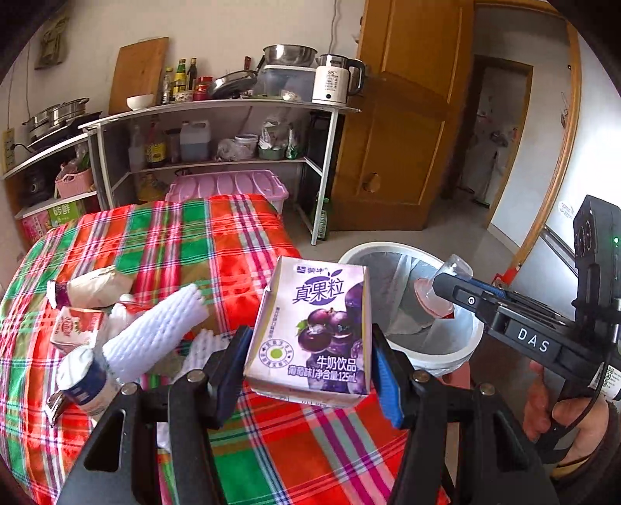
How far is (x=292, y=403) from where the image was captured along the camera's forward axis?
0.183m

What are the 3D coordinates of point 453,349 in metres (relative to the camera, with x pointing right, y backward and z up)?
(0.219, -0.293, -0.124)

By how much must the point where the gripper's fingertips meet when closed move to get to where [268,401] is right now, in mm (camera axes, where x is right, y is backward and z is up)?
(-33, -50, -81)

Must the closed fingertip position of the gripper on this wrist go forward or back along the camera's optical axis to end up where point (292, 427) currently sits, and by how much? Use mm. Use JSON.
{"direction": "forward", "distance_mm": 35}

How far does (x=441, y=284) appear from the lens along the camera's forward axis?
0.530 ft

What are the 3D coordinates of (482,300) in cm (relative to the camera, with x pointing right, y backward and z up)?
(11.3, -12.3, -2.1)

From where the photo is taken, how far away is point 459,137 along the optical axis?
6.831 ft

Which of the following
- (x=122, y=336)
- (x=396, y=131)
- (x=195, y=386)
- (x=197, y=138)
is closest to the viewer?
(x=195, y=386)

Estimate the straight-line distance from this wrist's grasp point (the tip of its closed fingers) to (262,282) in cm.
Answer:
17.1

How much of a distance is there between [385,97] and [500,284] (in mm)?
1065

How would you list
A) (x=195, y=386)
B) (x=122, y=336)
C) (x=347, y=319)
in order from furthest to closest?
(x=122, y=336) > (x=347, y=319) > (x=195, y=386)

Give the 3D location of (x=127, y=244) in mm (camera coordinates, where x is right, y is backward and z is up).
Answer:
(-296, -312, 37)

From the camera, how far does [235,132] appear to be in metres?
1.136

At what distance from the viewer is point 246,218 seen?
0.408 meters

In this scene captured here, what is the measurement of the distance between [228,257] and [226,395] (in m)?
0.267

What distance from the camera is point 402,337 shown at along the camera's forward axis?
0.444 m

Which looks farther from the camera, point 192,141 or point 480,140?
point 480,140

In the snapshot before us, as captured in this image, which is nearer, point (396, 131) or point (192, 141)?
point (192, 141)

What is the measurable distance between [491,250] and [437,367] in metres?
2.081

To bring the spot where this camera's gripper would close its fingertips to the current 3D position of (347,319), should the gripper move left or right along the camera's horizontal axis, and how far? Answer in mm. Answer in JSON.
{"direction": "right", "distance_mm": 18}

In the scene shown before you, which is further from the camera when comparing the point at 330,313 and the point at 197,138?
the point at 197,138

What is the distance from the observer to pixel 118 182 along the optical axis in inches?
31.53

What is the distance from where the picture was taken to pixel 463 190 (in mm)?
2518

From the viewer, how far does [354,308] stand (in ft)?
0.355

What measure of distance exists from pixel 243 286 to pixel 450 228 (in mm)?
2035

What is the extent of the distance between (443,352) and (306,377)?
13.35 inches

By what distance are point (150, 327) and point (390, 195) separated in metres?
1.432
